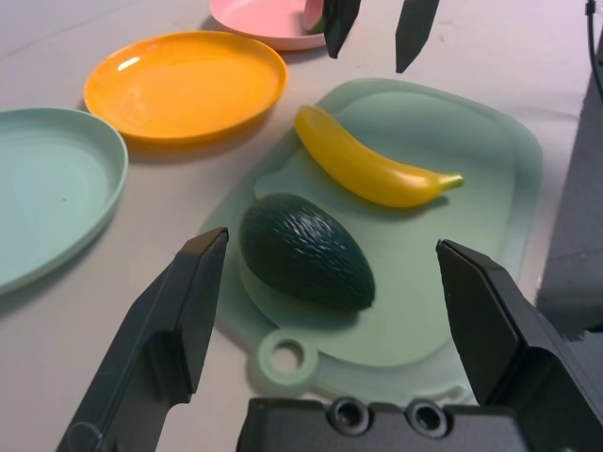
distance camera the point at (148,193)
A rough figure will do.
31 cm

Based on this photo, what's the distance between the point at (196,111) and the point at (123,356)? A rough figure will do.
33 cm

Straight-line distance, the point at (509,292) to the point at (543,351)? A rough figure will do.
2 cm

Please tell me the depth of the point at (543,351) as seen from the camera. A rough figure will do.
8 cm

Find the distance between the point at (455,72) and the point at (551,192). A rough figure will do.
18 cm

